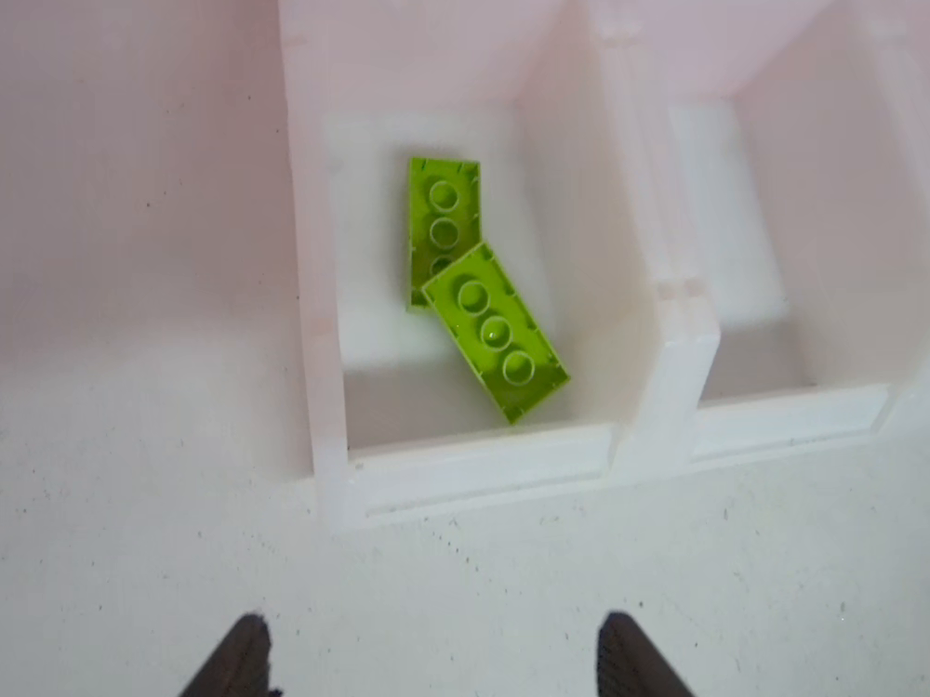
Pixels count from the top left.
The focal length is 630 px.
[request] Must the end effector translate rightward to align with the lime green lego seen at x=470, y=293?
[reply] Yes
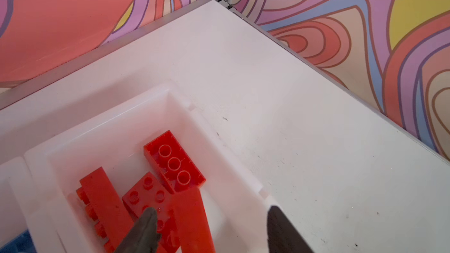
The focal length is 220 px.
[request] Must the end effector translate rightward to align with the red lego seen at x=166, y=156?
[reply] No
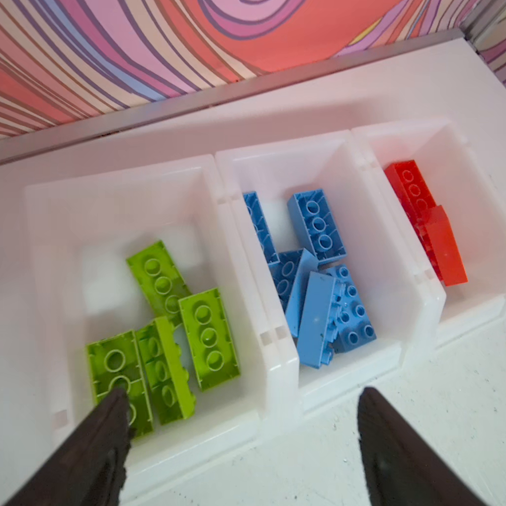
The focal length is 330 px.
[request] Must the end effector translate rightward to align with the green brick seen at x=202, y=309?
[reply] No
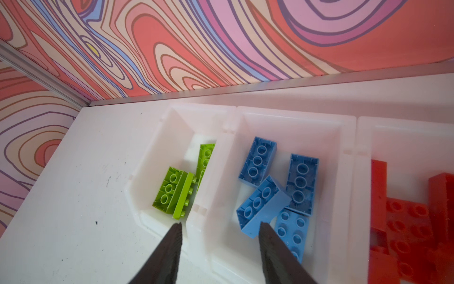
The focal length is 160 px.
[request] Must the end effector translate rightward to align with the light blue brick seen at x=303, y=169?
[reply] Yes
